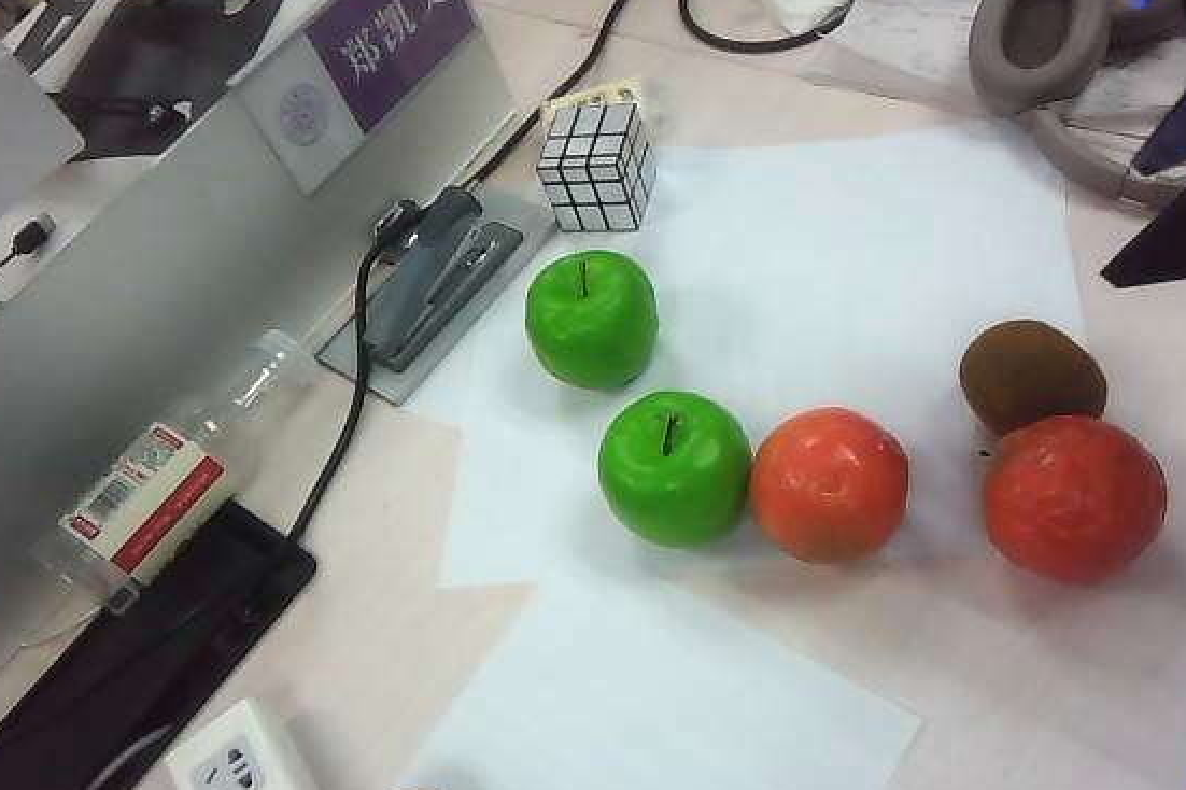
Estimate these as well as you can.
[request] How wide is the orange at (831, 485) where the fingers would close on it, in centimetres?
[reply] around 7.5 centimetres
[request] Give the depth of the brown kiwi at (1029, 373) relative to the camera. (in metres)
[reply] around 0.480 metres
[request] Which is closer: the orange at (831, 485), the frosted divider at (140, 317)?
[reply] the orange
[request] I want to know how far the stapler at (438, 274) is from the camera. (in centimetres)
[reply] around 65.4 centimetres
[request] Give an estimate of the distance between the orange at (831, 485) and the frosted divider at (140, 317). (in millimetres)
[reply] around 429 millimetres
